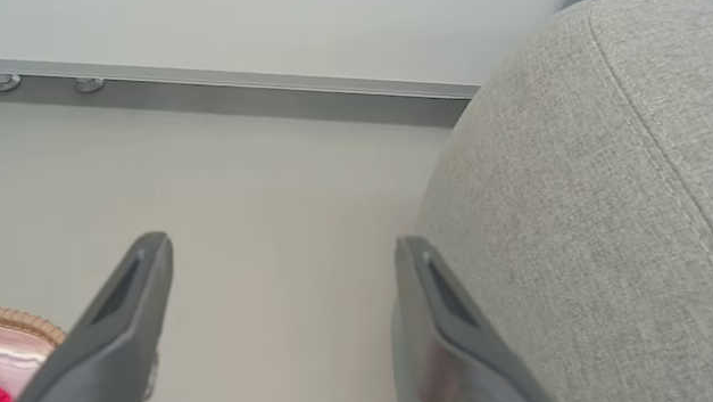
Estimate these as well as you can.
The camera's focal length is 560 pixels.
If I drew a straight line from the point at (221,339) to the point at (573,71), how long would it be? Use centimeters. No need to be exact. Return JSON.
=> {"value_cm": 36}
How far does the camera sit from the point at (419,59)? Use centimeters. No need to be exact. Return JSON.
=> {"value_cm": 64}
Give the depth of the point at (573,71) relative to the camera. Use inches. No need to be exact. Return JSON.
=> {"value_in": 11}
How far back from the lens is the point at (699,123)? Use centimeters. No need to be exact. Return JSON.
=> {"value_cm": 24}
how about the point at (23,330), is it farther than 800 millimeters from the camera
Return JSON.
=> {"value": false}
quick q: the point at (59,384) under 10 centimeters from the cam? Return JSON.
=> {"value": true}
